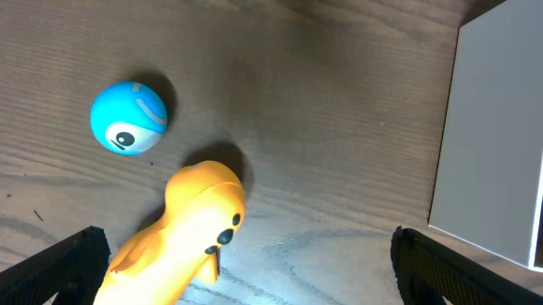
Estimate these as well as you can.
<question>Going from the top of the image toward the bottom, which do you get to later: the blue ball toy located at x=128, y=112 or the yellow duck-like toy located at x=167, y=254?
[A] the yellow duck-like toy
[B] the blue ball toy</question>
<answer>A</answer>
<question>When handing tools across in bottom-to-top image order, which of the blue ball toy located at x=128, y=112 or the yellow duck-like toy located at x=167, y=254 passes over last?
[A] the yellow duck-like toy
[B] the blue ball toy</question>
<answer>B</answer>
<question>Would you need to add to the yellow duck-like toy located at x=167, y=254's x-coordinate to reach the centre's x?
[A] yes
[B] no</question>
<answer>A</answer>
